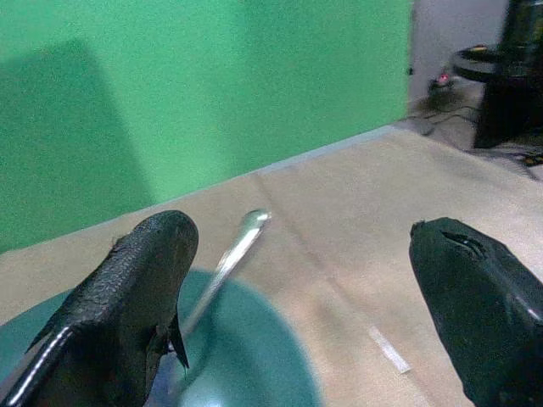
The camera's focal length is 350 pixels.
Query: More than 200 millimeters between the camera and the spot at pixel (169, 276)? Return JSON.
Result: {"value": false}
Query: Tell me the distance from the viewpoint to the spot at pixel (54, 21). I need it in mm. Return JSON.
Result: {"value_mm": 296}
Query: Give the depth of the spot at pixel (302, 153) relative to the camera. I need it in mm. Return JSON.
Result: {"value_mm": 449}
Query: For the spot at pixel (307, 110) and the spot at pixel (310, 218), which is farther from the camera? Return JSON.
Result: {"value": "spot at pixel (307, 110)"}
